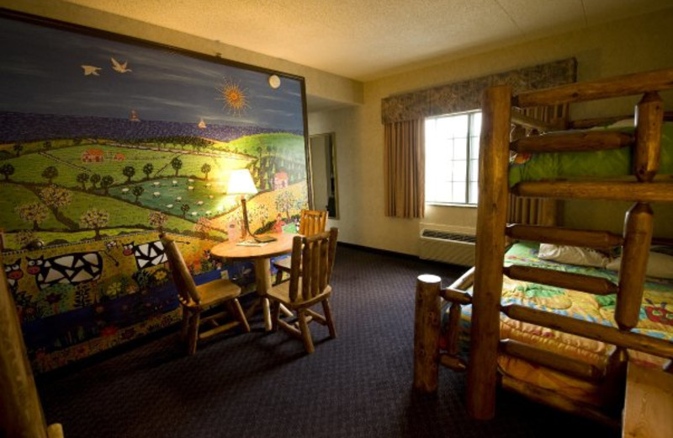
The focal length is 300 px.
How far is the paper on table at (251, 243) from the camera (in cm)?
276.0
